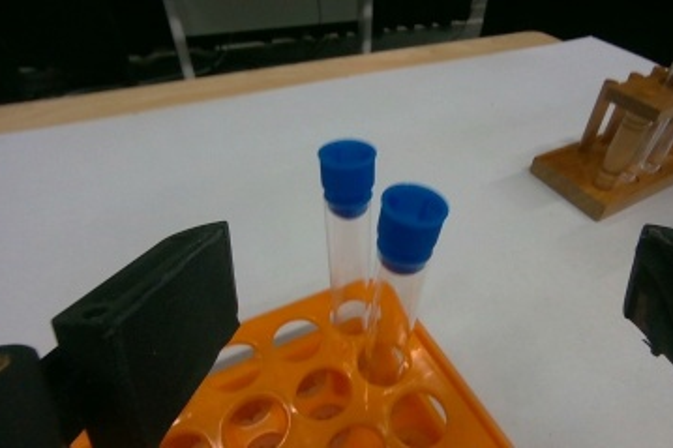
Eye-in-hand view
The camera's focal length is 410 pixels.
Given that the blue cap located at column 415, row 209 won't move, must the wooden rack located at column 589, row 171 go left or right to reach it?
left
Horizontally, relative to the blue-capped tube located at column 345, row 154, is the wooden rack located at column 589, row 171 left or right in the picture?
right
In the image, should the blue cap located at column 415, row 209 move up or down to reach the glossy orange plastic rack located at column 291, row 396?
down
